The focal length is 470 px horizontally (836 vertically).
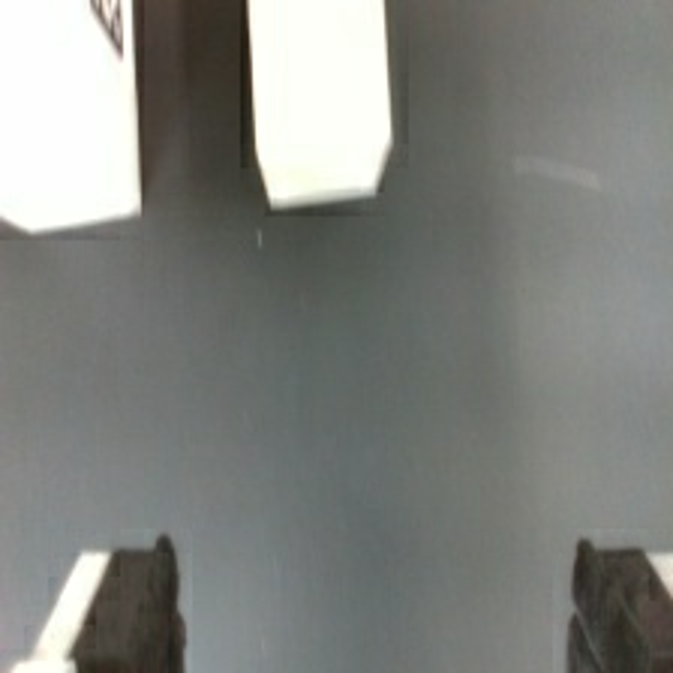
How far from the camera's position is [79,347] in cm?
13.5

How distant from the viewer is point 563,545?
0.456ft

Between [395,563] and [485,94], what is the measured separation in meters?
0.08

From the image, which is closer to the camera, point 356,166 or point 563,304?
point 356,166

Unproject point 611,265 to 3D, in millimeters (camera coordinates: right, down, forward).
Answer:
(81, -11, 142)

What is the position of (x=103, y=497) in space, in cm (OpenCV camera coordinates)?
(-6.7, 2.6, 13.3)

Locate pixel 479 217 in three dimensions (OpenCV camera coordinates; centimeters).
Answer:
(4.1, -1.9, 14.0)

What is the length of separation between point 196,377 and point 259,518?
0.03 metres

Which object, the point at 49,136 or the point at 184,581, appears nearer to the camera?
the point at 49,136

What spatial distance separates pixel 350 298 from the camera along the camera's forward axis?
13.9 centimetres

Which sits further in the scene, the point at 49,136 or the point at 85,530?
the point at 85,530

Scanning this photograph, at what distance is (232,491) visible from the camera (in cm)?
13.5

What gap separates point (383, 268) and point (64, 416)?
3.67 inches

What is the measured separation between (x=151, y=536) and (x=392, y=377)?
0.238ft

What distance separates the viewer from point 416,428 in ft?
0.45

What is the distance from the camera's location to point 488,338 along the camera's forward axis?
140 mm

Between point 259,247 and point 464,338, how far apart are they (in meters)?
0.06

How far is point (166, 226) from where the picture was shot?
0.449 feet

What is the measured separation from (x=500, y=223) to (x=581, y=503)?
52 millimetres

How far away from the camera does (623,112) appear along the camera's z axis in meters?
0.14

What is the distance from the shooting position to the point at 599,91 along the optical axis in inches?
5.64
